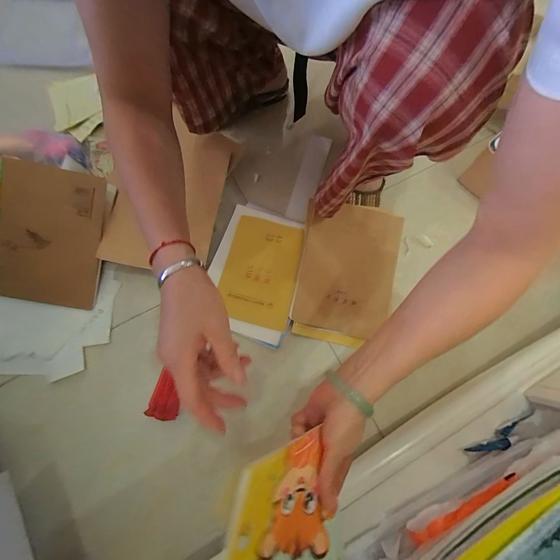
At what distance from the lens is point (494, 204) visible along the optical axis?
0.226 m

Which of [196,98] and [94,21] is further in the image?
[196,98]

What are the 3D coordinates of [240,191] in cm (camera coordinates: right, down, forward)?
(-8.8, -19.8, 56.3)

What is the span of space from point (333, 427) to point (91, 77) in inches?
45.99

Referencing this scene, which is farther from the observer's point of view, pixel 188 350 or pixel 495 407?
pixel 495 407

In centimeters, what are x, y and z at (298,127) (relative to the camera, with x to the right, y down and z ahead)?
(4.4, -36.4, 60.0)

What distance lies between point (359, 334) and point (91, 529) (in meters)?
0.559

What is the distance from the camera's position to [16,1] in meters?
0.674

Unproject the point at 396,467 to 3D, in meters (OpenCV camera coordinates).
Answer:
(0.160, 0.258, 0.347)

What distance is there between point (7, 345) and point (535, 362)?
0.904 meters

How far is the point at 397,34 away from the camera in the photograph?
168mm

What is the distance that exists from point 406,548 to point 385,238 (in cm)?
45.7

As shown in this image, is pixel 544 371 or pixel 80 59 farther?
pixel 80 59

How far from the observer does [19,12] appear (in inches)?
26.27

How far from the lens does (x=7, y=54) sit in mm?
580

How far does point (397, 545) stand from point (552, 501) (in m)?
0.161

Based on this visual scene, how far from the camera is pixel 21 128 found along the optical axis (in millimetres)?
477

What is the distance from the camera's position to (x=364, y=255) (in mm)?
507

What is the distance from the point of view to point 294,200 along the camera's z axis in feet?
1.872

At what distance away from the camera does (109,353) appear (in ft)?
1.599

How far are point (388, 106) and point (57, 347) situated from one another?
2.087ft

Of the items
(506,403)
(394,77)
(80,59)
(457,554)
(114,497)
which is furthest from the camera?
(80,59)

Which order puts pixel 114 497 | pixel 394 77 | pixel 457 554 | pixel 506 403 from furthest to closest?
1. pixel 114 497
2. pixel 506 403
3. pixel 457 554
4. pixel 394 77
